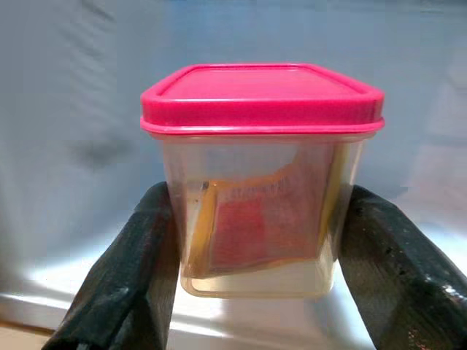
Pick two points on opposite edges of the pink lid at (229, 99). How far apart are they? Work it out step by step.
Physical size ≈ 5.6 cm
Edge pixels: (140, 100), (383, 98)
Apparent size = sqrt((383 - 140)^2 + (100 - 98)^2) = 243 px
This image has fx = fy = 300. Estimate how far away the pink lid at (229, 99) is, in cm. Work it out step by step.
Distance from the camera = focal length * physical size / apparent size = 300 * 5.6 / 243 = 6.9 cm
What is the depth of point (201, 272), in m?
0.095
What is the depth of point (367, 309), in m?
0.074
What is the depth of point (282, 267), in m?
0.093
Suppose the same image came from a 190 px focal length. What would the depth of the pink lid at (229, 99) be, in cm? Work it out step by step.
Distance from the camera = focal length * physical size / apparent size = 190 * 5.6 / 243 = 4.4 cm
